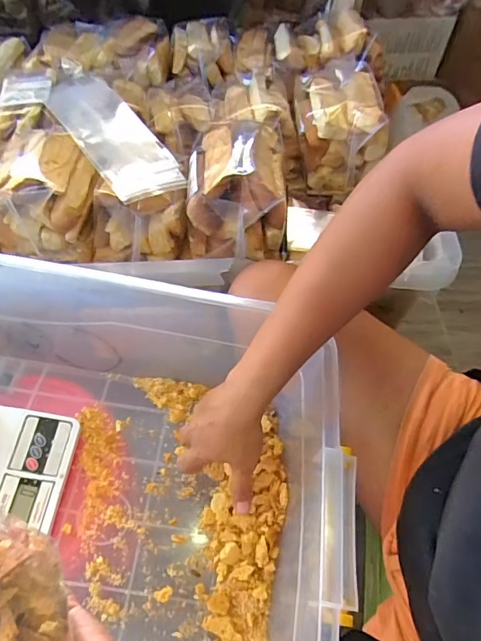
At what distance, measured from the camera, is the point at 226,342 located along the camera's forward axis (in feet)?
1.630

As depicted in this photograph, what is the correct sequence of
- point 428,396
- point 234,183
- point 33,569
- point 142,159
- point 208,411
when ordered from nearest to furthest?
point 33,569 < point 208,411 < point 428,396 < point 234,183 < point 142,159

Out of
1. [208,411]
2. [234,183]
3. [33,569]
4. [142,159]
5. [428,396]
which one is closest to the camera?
[33,569]

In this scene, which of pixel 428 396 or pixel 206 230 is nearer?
pixel 428 396

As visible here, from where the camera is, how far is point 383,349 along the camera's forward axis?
1.511ft

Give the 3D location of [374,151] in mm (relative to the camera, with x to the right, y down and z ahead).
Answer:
(185, -229, 665)

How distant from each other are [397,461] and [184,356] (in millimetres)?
264

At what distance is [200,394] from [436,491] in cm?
31.0

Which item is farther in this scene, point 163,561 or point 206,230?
point 206,230

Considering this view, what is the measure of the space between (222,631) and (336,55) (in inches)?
32.38

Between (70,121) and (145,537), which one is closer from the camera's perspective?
(145,537)

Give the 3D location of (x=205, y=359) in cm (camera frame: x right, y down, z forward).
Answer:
(-4.3, 5.1, 53.5)

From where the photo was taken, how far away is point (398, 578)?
0.387m

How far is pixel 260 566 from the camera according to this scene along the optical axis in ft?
1.461

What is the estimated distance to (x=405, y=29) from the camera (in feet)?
3.707

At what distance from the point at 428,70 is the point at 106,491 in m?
1.283

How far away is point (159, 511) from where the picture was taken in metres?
0.485

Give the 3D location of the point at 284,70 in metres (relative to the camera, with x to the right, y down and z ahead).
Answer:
(0.068, -0.395, 0.781)

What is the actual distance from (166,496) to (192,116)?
0.523m

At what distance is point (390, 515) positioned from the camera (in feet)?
1.438

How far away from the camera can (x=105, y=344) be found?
53.9 centimetres

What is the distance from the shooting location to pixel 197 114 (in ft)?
2.218

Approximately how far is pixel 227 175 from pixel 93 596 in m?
0.485
